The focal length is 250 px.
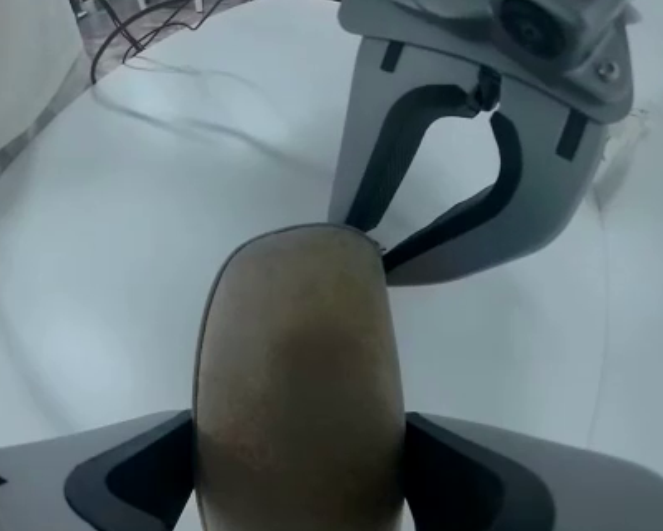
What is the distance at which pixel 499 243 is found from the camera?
83 millimetres

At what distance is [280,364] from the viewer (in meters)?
0.086

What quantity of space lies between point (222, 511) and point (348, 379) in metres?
0.074

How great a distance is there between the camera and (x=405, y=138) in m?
0.101

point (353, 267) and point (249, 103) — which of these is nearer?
point (353, 267)

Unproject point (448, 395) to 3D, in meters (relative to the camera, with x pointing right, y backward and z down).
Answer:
(0.073, -0.137, 0.078)

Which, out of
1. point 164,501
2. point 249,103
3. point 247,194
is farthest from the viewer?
point 249,103

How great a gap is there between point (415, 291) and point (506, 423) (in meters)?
0.113

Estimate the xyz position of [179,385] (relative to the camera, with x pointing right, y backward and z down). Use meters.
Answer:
(-0.081, -0.112, 0.064)

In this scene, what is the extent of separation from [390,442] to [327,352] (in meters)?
0.044

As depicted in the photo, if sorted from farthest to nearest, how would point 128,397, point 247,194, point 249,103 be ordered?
point 249,103 → point 247,194 → point 128,397

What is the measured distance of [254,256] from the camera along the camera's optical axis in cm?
10.6

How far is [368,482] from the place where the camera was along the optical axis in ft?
0.236

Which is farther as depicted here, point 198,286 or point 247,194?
point 247,194

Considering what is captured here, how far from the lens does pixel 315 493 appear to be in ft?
0.215

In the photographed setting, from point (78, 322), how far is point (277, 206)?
15.1 cm

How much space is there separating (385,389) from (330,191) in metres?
0.130

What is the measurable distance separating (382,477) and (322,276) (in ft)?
0.270

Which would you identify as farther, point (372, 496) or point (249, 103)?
point (249, 103)

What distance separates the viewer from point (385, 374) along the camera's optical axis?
0.315 ft

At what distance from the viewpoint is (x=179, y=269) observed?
0.135 m

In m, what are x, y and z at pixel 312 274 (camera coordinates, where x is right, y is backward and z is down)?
(-0.008, -0.103, 0.004)

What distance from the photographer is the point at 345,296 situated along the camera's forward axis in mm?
102
